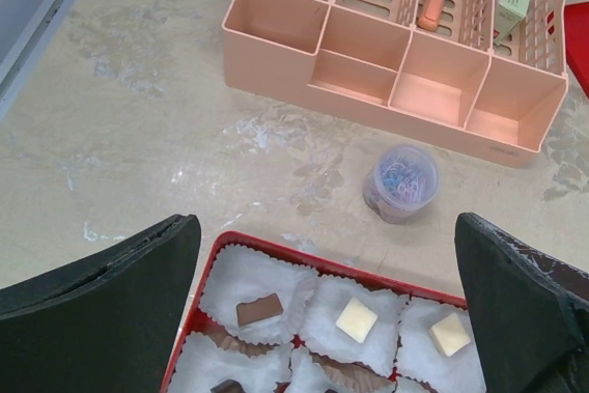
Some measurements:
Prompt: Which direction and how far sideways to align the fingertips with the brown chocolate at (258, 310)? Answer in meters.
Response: About 0.063 meters left.

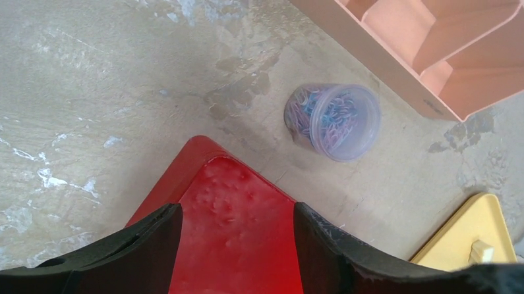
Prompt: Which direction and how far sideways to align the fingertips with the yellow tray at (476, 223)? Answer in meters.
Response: About 0.333 meters right.

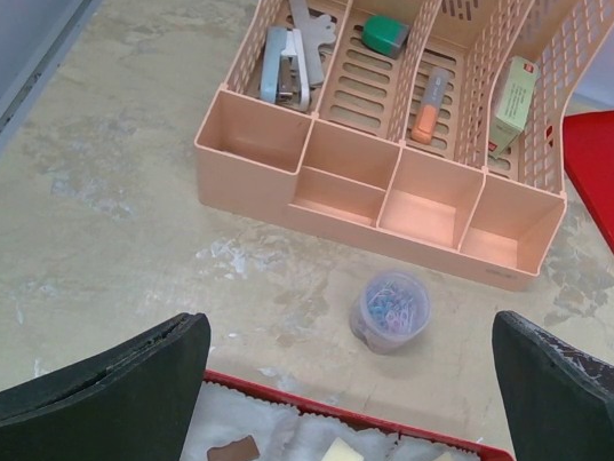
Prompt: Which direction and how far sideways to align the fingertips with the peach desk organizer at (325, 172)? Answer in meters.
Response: About 0.035 meters left.

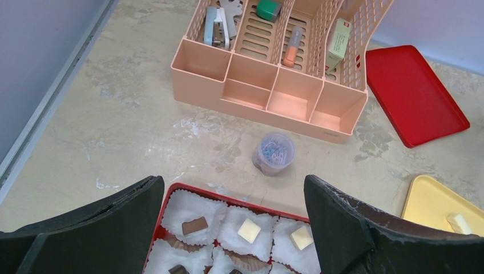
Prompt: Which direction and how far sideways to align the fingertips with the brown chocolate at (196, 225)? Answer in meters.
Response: About 0.062 meters left.

